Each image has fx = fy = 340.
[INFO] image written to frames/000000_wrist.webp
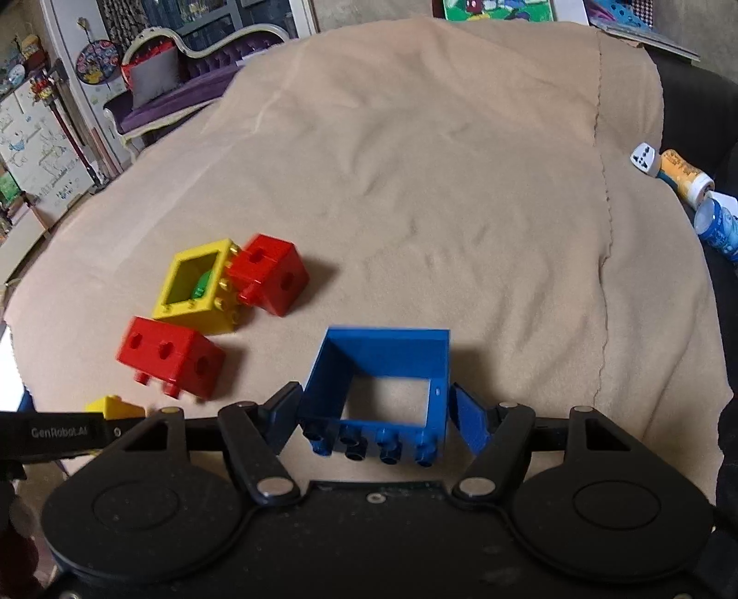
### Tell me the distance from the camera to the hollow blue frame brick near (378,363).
0.185 metres.

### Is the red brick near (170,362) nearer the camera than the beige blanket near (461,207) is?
Yep.

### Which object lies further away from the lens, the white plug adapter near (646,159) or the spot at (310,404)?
The white plug adapter near (646,159).

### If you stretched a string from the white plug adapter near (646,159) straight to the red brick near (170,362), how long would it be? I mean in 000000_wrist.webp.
0.562 metres.

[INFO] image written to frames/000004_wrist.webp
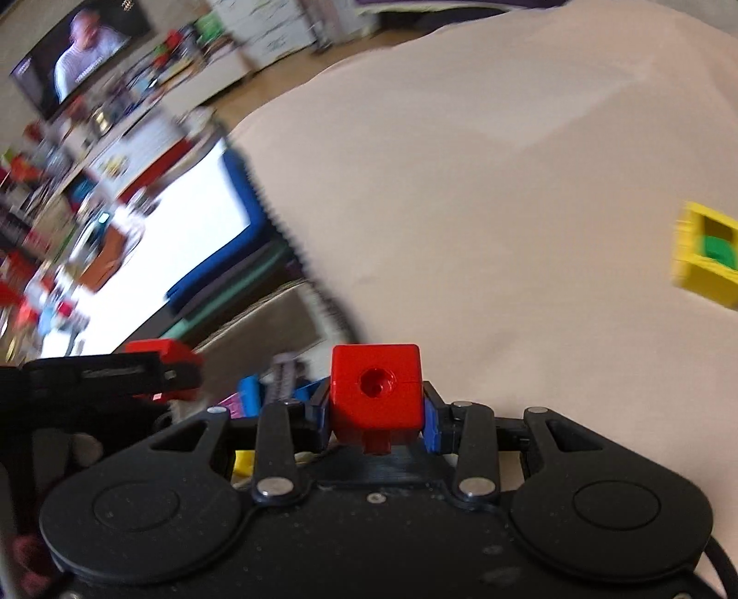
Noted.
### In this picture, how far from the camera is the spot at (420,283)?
0.300 metres.

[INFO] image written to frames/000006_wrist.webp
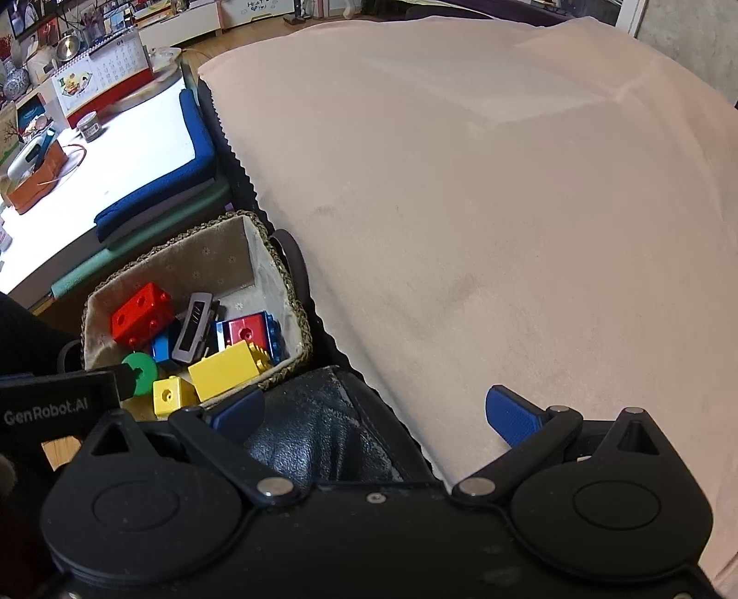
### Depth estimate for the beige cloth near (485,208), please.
0.255 metres.

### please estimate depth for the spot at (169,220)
0.440 metres.

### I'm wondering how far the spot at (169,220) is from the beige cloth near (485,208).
0.441 metres.

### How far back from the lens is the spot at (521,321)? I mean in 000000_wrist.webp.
0.207 metres.

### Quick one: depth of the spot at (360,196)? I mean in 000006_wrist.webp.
0.272 metres.

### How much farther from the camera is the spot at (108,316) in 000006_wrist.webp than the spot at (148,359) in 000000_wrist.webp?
0.114 metres.

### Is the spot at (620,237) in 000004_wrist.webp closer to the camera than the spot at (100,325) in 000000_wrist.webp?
Yep.

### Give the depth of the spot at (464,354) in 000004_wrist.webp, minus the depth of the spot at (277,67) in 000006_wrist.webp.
-0.173 metres.

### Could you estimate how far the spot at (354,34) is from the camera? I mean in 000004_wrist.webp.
1.864 metres.

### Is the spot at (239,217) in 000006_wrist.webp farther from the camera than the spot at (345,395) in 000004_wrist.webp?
Yep.

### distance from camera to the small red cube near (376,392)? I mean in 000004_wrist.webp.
0.123 metres.

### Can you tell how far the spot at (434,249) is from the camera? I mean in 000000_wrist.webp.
0.250 metres.

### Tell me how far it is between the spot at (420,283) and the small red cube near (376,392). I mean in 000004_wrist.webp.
0.188 metres.

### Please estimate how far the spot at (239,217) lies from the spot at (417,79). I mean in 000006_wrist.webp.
0.283 metres.

